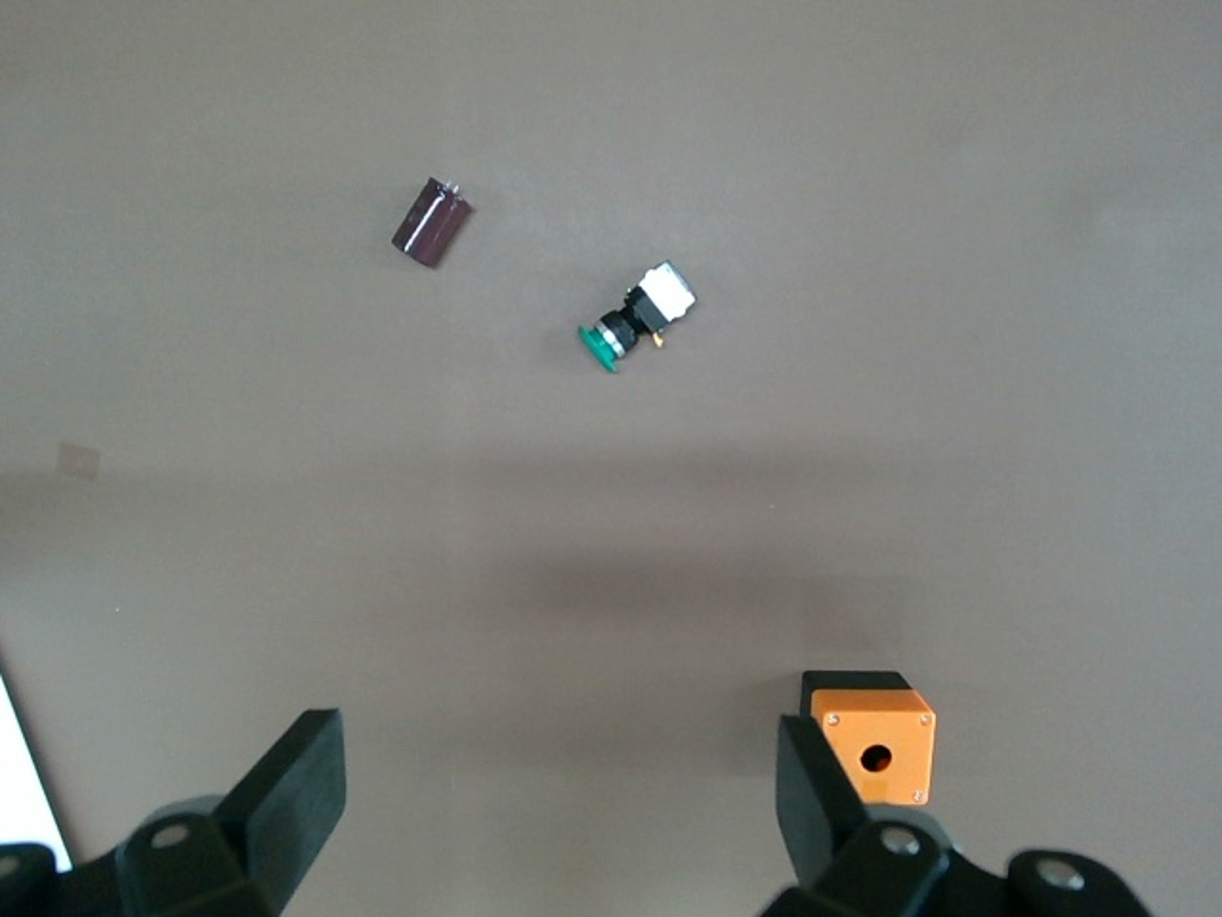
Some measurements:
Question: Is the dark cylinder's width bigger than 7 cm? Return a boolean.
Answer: false

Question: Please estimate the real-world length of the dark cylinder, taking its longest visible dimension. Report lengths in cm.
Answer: 5.4 cm

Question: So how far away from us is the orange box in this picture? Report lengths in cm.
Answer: 50.9 cm

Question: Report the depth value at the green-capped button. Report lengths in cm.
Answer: 49.9 cm

